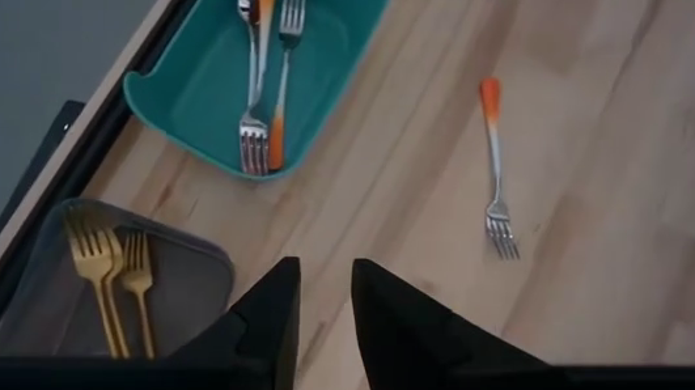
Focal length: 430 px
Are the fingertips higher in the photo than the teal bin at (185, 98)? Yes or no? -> No.
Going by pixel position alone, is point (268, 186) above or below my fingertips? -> In the photo, point (268, 186) is above the fingertips.
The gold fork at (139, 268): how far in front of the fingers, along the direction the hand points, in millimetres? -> I'd say 216 mm.
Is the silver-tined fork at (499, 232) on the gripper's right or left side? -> Right!
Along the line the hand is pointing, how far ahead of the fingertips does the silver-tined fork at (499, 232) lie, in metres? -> 0.262 m or so.
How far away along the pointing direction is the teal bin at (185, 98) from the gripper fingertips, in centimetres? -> 29.7 cm more.
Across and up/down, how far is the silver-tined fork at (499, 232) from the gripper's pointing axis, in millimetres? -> Shift 177 mm right and 97 mm down.
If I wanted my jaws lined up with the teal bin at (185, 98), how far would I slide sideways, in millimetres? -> Something like 111 mm left.
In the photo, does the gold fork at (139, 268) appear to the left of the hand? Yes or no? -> yes
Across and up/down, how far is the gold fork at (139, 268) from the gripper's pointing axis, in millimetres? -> The gripper should go 140 mm left and 112 mm down.
